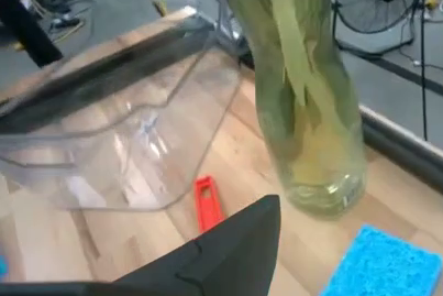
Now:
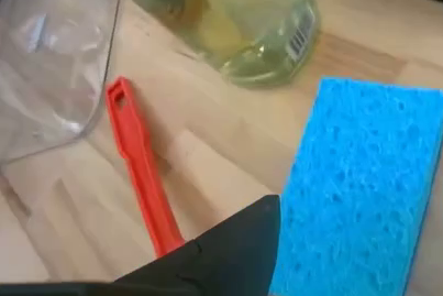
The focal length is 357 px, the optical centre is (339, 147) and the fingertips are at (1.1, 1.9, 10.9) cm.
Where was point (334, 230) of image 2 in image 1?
out of view
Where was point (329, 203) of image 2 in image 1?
out of view
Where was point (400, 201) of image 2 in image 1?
out of view
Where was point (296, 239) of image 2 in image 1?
out of view
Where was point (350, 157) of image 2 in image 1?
[372, 283]
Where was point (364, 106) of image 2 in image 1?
[388, 251]
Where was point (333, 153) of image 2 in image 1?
[361, 277]
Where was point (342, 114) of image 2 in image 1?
[372, 253]
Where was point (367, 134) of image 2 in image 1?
[387, 270]
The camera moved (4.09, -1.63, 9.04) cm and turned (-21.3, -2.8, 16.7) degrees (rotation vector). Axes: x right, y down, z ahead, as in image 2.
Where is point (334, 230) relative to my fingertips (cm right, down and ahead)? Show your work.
Same point in image 1: out of view, so can't triangulate
Depth: about 14.9 cm
Right of the camera = (x - centre x) * depth / focal length = (334 - 339) * 14.9 / 357 = -0.2 cm
Down from the camera = (y - centre y) * depth / focal length = (230 - 147) * 14.9 / 357 = 3.5 cm
Offset = (right, down, depth) - fingertips = (-0.2, 3.5, 14.9) - (1.1, 1.9, 10.9) = (-1.3, 1.6, 4.0) cm
Between the fingers? no
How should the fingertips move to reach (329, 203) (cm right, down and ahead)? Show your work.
Same point in image 1: out of view, so can't triangulate
Depth: about 15.4 cm
Right of the camera = (x - centre x) * depth / focal length = (329 - 339) * 15.4 / 357 = -0.4 cm
Down from the camera = (y - centre y) * depth / focal length = (203 - 147) * 15.4 / 357 = 2.4 cm
Offset = (right, down, depth) - fingertips = (-0.4, 2.4, 15.4) - (1.1, 1.9, 10.9) = (-1.5, 0.5, 4.5) cm
Between the fingers? no
